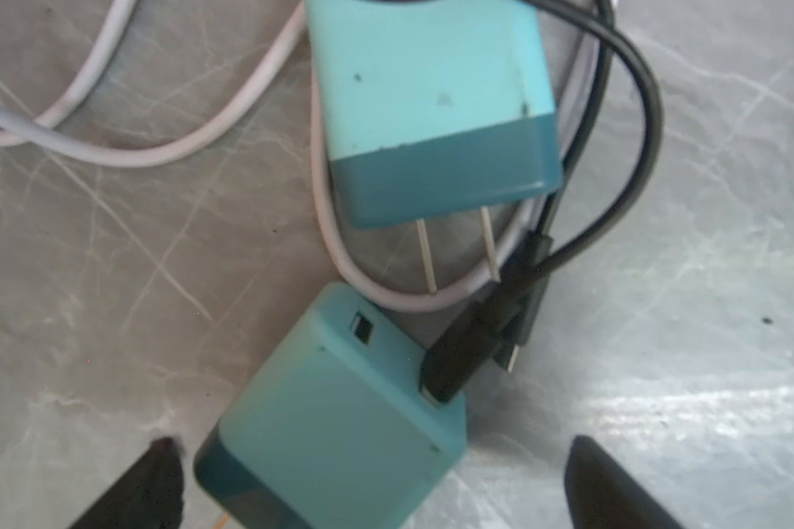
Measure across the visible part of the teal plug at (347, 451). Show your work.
Physical size ≈ 3.9 cm
Endpoints: (257, 373), (415, 509)
Apparent size = √((415 − 257)² + (509 − 373)²) = 208 px
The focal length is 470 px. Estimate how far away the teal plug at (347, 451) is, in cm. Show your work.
Depth = focal length × physical size ÷ apparent size = 470 × 3.9 ÷ 208 = 8.8 cm
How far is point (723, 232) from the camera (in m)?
0.102
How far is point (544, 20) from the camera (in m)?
0.101
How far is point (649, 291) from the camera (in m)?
0.105
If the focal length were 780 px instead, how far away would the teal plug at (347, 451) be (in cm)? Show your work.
Depth = focal length × physical size ÷ apparent size = 780 × 3.9 ÷ 208 = 14.6 cm
